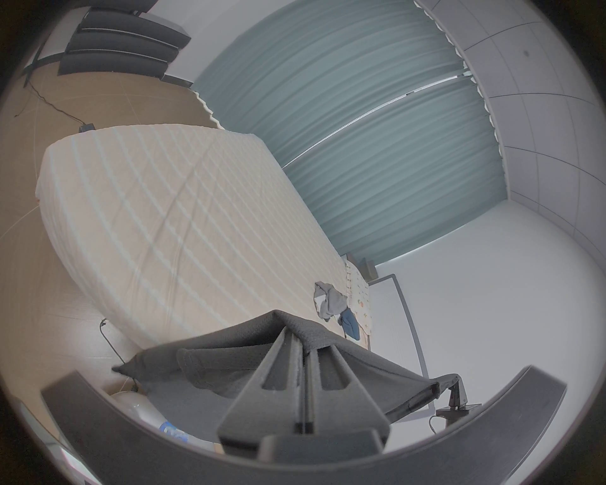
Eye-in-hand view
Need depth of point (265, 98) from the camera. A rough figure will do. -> ~134 cm
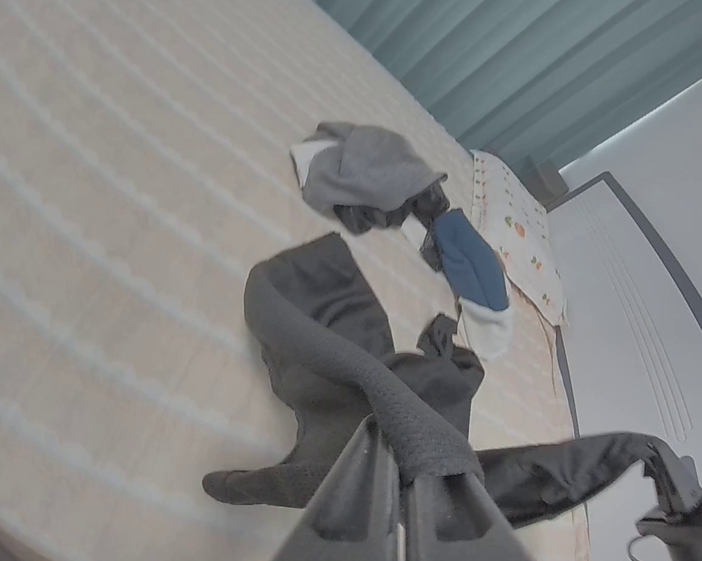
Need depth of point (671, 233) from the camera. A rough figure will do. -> ~69 cm
